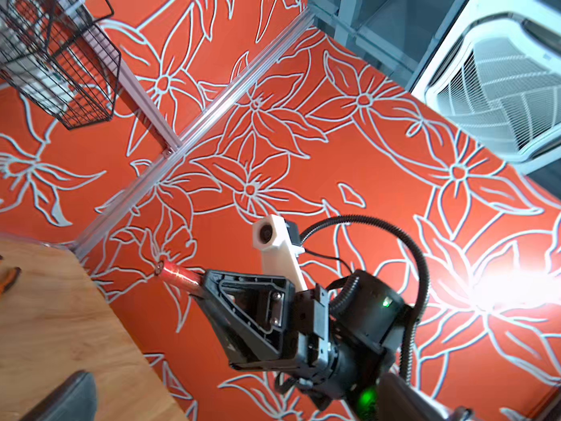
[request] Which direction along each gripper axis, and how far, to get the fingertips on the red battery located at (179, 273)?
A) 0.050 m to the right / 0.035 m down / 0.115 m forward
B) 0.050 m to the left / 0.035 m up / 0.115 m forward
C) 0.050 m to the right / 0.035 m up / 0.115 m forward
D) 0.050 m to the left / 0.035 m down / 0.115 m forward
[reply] D) 0.050 m to the left / 0.035 m down / 0.115 m forward
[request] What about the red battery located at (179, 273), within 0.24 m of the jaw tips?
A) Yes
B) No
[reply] A) Yes
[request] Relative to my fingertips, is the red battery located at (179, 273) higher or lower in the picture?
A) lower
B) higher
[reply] B) higher
